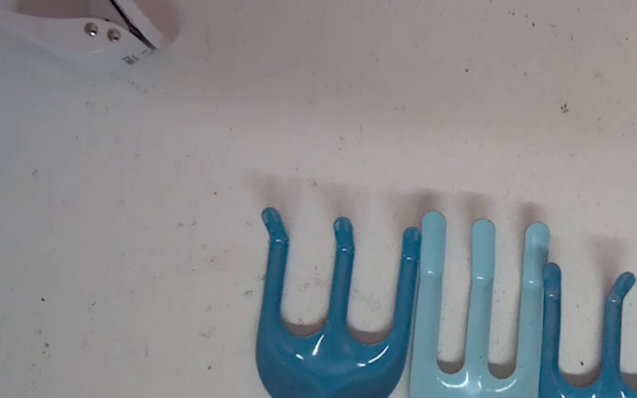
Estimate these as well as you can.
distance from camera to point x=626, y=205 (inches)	10.0
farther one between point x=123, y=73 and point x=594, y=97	point x=123, y=73
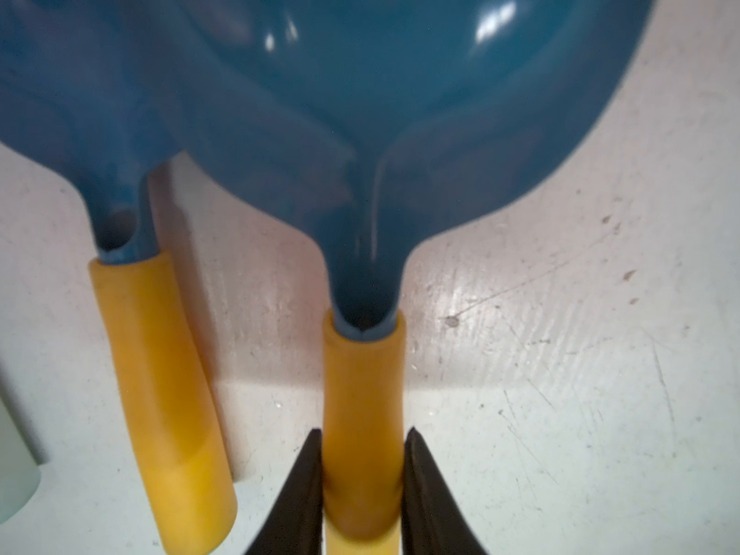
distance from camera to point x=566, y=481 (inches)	5.2
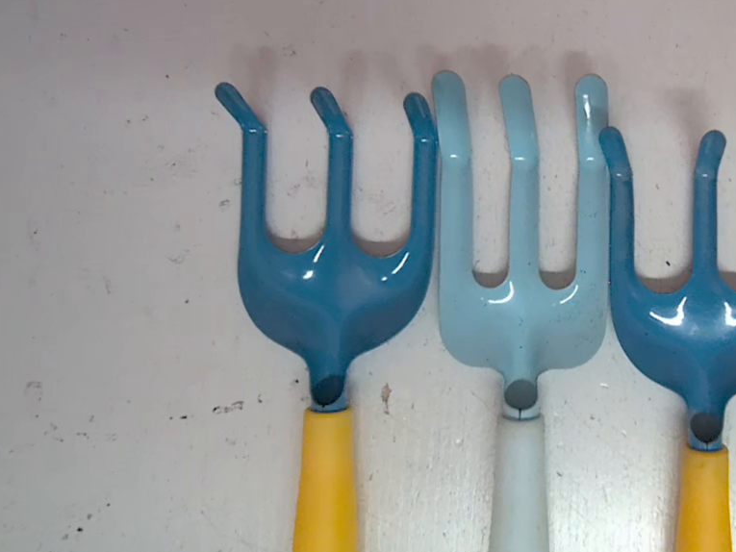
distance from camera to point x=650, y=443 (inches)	9.2
